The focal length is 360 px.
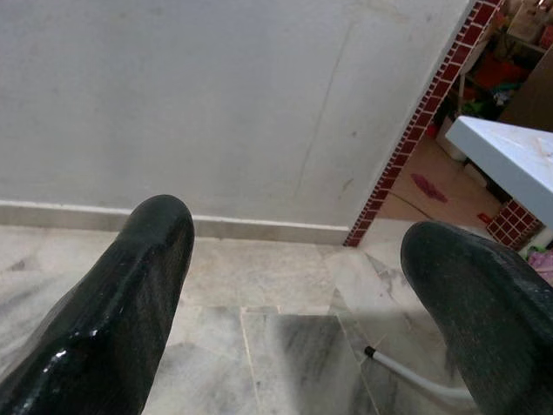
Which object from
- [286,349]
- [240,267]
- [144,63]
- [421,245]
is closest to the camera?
[421,245]

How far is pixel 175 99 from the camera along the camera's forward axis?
0.900 meters

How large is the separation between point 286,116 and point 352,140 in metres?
0.236

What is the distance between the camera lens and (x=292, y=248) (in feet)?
4.219

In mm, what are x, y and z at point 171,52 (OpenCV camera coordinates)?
(-249, -368, 836)

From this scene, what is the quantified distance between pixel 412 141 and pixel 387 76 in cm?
23.6

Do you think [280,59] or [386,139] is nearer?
[280,59]

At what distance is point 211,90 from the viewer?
2.968ft

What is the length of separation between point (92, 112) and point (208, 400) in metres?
0.759

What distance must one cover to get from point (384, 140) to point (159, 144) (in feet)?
2.225

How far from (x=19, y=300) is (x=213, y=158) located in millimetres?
612

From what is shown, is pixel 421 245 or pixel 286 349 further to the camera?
pixel 286 349

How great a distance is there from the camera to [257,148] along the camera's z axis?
1036mm

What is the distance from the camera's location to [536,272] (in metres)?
0.070

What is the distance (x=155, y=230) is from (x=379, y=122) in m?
1.075

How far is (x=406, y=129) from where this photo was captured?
1080 millimetres

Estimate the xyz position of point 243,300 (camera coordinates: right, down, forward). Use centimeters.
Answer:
(-10.0, 28.0, 105.8)

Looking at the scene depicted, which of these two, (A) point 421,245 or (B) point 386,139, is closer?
(A) point 421,245

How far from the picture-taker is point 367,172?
1.185 m

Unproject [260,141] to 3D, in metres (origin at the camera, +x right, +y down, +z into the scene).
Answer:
(-0.046, -0.191, 1.024)

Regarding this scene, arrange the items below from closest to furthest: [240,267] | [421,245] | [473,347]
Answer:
[473,347], [421,245], [240,267]

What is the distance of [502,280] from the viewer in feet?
0.224

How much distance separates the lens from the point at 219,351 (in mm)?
923
